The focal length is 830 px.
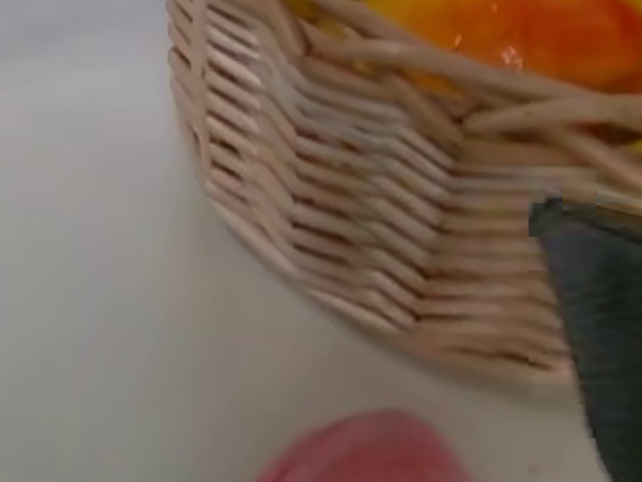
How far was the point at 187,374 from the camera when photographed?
204mm

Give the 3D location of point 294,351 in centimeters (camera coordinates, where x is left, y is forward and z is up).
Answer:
(0.7, 21.0, -2.7)

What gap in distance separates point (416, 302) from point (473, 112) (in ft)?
0.217

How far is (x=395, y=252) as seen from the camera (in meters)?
0.190

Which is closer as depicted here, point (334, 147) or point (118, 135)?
point (334, 147)

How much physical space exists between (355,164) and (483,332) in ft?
0.189

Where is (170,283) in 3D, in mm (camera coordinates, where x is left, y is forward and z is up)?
(40, 218, -11)

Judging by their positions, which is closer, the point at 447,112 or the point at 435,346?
the point at 447,112

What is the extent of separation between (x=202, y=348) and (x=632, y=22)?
0.141 m

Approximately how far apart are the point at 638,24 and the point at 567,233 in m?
0.153

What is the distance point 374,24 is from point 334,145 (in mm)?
32

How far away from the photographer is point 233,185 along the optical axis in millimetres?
217

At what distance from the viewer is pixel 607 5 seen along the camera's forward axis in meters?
0.222

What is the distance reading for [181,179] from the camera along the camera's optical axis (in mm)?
238

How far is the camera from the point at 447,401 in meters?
0.206

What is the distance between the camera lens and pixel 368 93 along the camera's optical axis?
0.152 metres

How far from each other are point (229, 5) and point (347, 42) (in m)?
0.031

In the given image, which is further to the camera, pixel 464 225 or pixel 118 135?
pixel 118 135

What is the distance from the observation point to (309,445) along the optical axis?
16.6 cm

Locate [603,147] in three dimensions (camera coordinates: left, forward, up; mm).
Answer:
(-46, 144, 16)

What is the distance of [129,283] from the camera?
21.7cm
